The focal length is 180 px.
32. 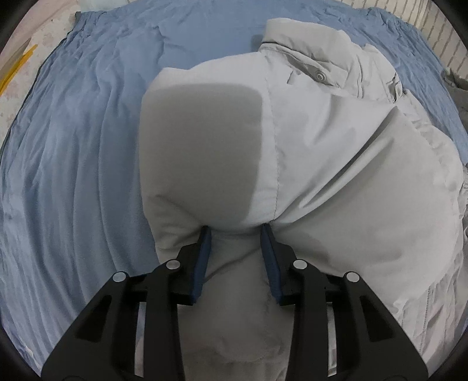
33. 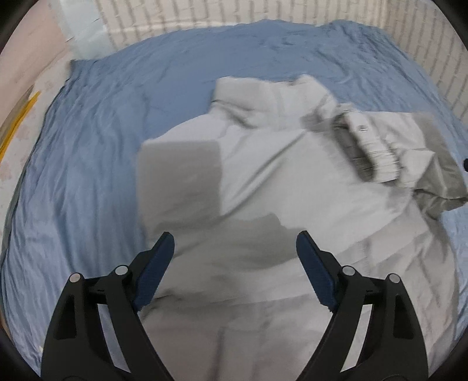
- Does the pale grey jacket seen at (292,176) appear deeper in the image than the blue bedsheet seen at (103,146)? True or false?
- False
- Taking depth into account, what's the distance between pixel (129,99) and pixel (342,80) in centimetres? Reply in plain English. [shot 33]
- Close to 58.1 centimetres.
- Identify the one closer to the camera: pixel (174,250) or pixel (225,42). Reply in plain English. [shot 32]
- Pixel (174,250) is the nearer one.
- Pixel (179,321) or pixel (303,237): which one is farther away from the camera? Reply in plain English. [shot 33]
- It would be pixel (179,321).
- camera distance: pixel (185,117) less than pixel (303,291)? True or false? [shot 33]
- False
